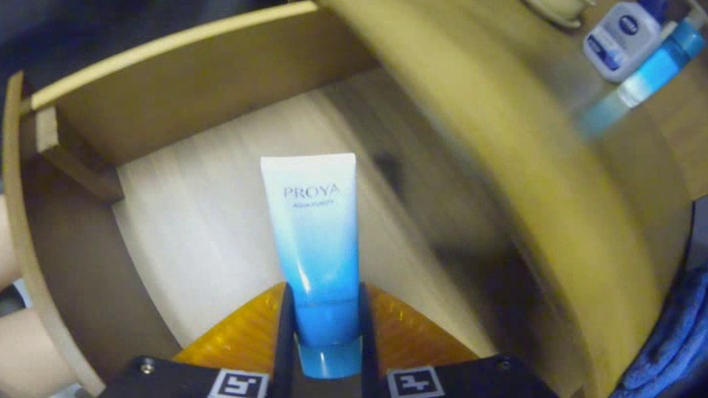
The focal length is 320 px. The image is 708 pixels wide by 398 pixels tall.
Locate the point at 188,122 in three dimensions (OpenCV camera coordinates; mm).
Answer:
(-133, -69, 230)

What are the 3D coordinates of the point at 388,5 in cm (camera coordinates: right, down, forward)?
(2.5, -14.3, 17.3)

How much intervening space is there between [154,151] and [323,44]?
176 millimetres

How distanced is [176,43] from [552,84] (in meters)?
0.259

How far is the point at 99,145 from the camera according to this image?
0.602 ft

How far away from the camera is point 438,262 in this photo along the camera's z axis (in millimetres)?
253

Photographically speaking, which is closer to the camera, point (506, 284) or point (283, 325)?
point (283, 325)

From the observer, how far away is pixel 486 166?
5.56 inches

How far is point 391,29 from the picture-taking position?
0.535 feet

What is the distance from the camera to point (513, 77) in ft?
0.582

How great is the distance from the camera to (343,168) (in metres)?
0.129

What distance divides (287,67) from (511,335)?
32.5cm

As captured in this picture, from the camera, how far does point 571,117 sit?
181 millimetres

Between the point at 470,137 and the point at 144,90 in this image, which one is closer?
the point at 470,137

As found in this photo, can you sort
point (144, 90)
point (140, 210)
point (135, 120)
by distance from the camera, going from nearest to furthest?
point (144, 90), point (135, 120), point (140, 210)

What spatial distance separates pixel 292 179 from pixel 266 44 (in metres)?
0.136

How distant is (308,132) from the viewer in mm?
272

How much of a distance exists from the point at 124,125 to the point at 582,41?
467 mm

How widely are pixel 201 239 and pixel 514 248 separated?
26.6 centimetres

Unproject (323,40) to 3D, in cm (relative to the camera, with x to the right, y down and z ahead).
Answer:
(-2.2, -14.0, 22.1)

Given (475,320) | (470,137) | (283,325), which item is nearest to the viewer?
(283,325)

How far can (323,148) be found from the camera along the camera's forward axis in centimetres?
26.9
